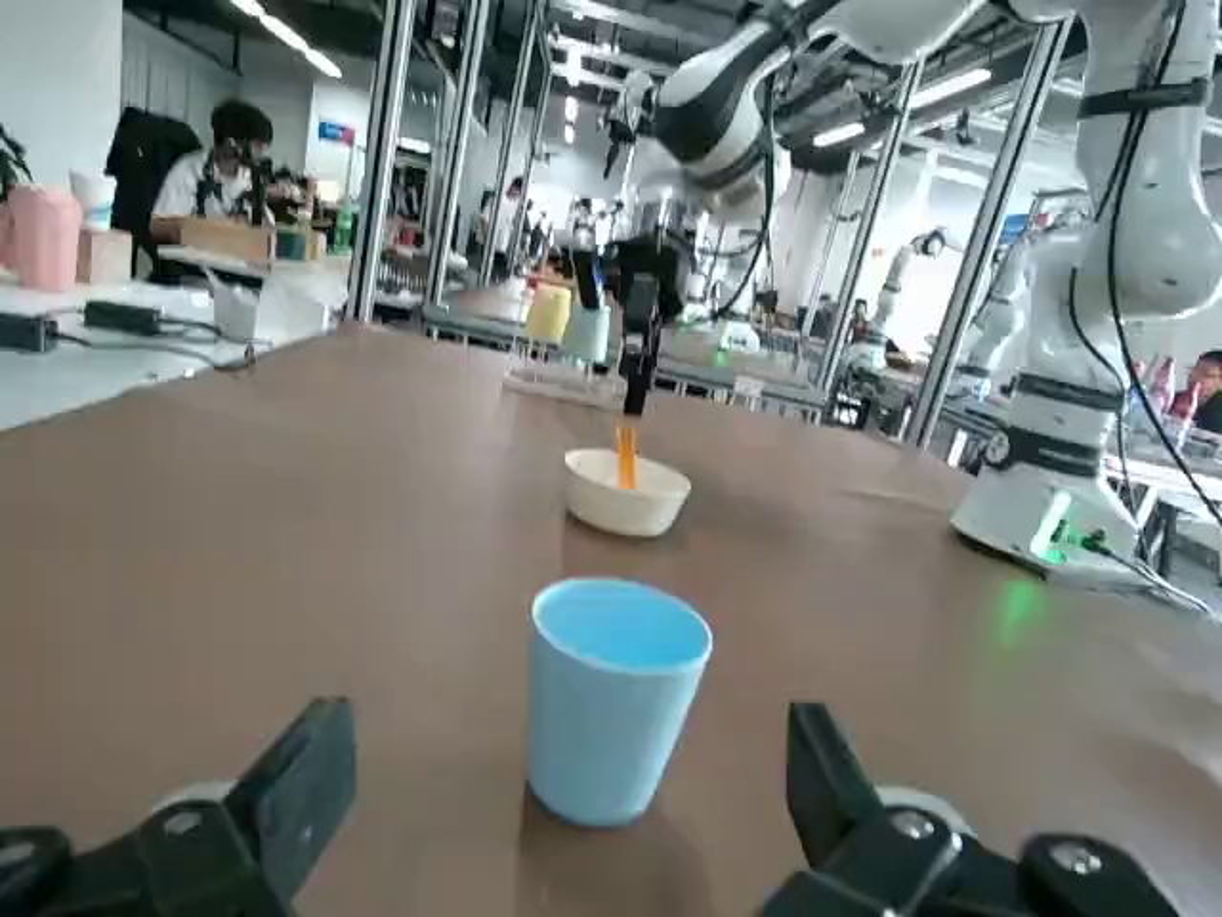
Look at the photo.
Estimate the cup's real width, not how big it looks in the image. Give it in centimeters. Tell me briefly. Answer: The cup is roughly 6.8 cm across.
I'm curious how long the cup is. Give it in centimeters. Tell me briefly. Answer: The maximum extent of the cup is roughly 10.5 cm.
